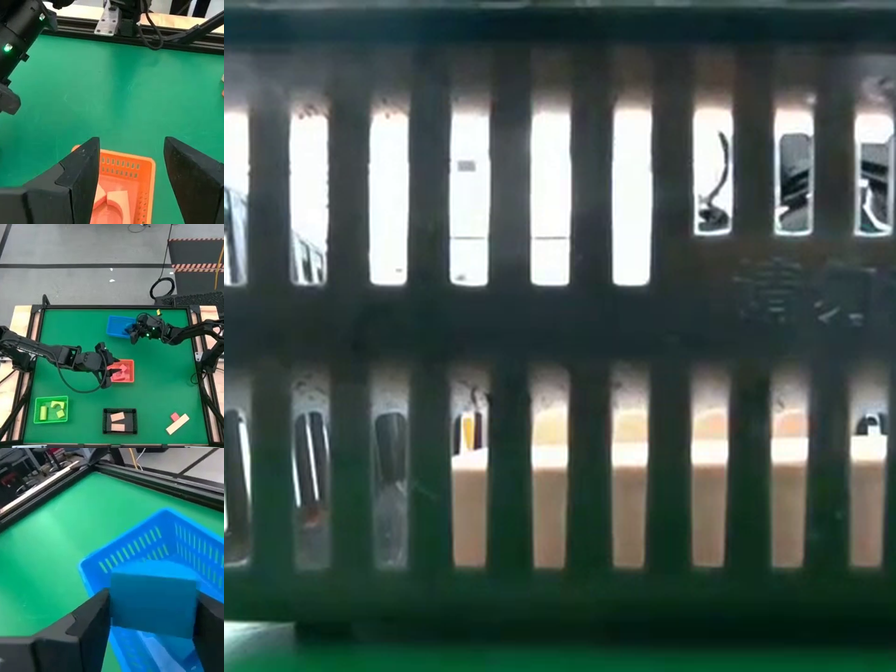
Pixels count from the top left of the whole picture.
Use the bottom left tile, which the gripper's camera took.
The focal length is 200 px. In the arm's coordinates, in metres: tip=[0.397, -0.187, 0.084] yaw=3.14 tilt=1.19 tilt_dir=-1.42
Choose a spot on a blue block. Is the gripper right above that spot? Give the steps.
Blue block: pixel (154, 604)
Where the gripper would land: (146, 595)
Offset right in the picture ≈ 0.007 m
Offset up in the picture ≈ -0.016 m
Picture right, in the arm's axes = (cos(yaw), sin(yaw)) = (cos(3.14), sin(3.14)) = (-1.000, 0.002)
Picture up, in the arm's axes = (-sin(yaw), cos(yaw)) = (-0.002, -1.000)
Move = offset right × picture right + offset up × picture up = 0.007 × (-1.000, 0.002) + (-0.016) × (-0.002, -1.000) = (-0.007, 0.016) m
Target = tip + move = (0.397, -0.187) + (-0.007, 0.016) = (0.390, -0.171) m
Distance to move = √((-0.007)² + 0.016²) = 0.017 m
Lined up (within 0.02 m)? 0.017 < 0.02, so yes
